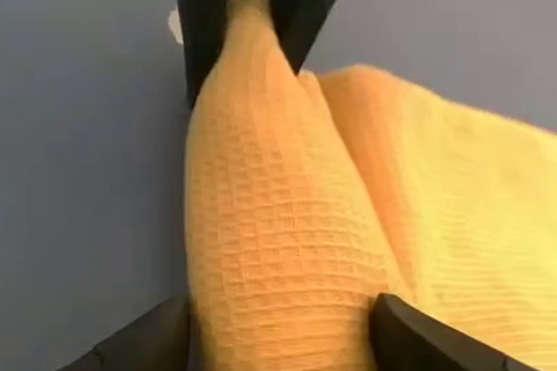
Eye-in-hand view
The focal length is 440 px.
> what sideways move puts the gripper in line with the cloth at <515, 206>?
11.2 centimetres to the right
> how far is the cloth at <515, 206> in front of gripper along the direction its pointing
9.2 centimetres
